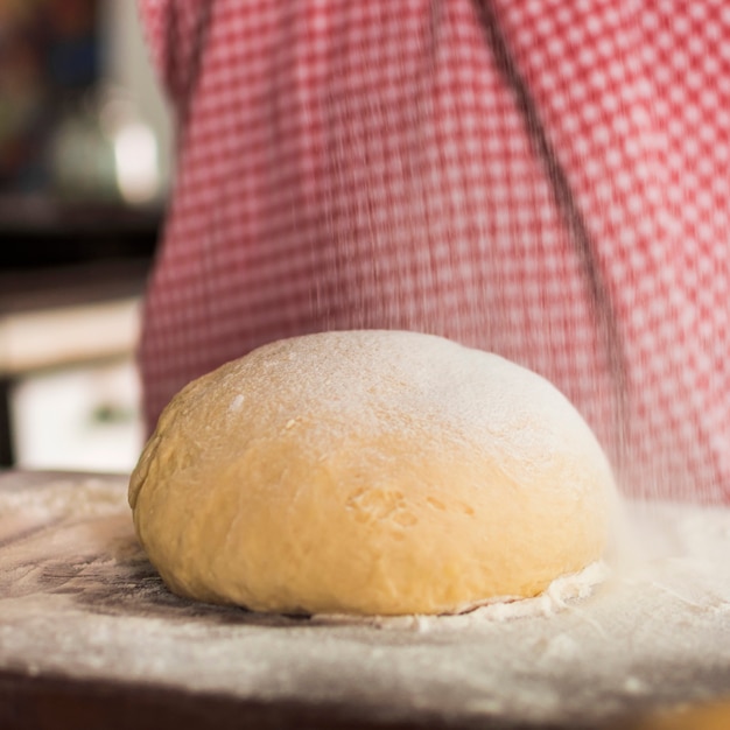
**What distance separates the kneaded dough seen at (371, 481) from the camera, in centimetres?**
67.8

**Q: distance between the kneaded dough seen at (371, 481) and point (139, 590), in centimetres?**
12.6

**Along the viewing direction, how far away is point (381, 623), in centimetres?**
66.4

**Depth reading at point (339, 574), in centimetres?**
66.6

**How far off is point (339, 574) from point (381, 623), in centimetres?**
2.8

**Less than 31 centimetres between the lens and point (346, 359)? (Y/N)**
N

